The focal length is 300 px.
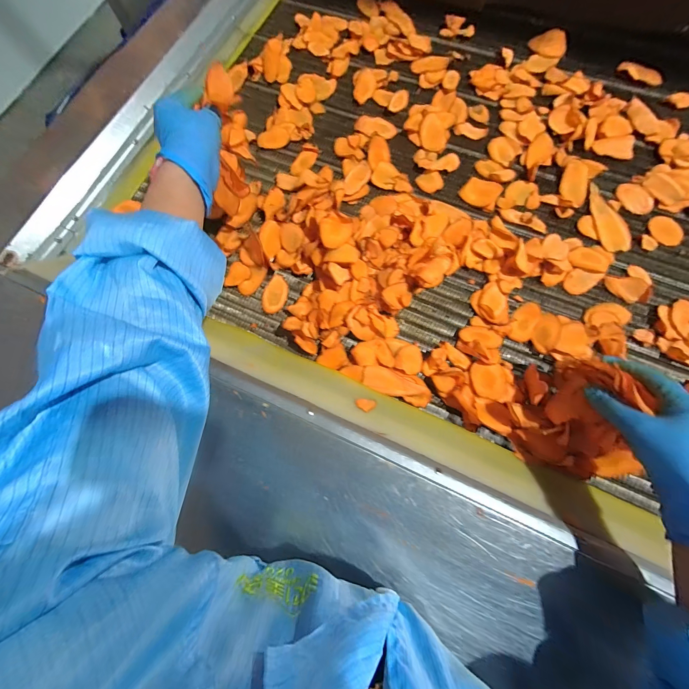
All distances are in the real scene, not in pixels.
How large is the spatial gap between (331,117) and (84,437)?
0.595 meters

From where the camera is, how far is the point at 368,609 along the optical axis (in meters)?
0.211

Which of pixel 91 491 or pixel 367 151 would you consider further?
pixel 367 151

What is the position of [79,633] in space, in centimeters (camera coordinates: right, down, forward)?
(-11.0, 11.9, 12.3)

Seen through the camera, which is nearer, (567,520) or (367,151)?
(567,520)

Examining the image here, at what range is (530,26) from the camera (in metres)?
0.612

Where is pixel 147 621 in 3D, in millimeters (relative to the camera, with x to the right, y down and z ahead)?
(-93, 130, 139)

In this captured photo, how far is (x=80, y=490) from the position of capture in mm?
161

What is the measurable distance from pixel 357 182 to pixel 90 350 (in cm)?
43.0

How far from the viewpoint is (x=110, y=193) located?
0.496 m

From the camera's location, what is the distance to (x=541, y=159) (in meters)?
0.475

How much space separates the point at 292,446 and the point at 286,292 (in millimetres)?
222

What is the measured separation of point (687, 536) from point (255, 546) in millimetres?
393

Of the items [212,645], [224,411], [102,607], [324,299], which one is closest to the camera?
[102,607]

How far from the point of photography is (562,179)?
1.533 ft

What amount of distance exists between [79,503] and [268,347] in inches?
10.63

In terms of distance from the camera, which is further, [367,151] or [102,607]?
[367,151]

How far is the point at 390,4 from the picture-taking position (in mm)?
593

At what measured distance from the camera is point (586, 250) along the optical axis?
432 mm

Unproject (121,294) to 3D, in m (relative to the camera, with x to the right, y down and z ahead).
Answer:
(-0.181, -0.041, 0.241)

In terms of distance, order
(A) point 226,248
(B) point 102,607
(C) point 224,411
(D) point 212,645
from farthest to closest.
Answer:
(A) point 226,248, (C) point 224,411, (D) point 212,645, (B) point 102,607

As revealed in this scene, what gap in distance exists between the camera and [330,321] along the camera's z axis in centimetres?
42.0

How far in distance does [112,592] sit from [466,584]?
1.039 feet
